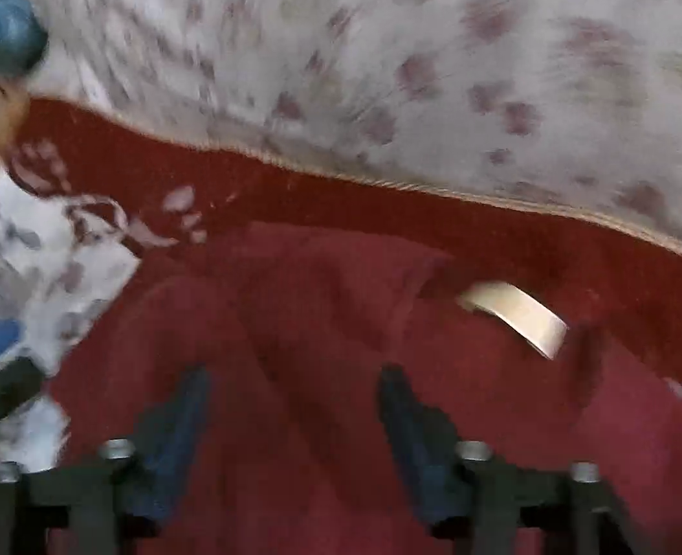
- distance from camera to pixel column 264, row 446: 16.4 cm.
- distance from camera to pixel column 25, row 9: 52.2 cm.
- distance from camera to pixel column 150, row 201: 32.2 cm.
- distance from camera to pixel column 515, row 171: 21.3 cm.
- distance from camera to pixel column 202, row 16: 27.1 cm.
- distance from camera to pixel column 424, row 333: 18.1 cm.
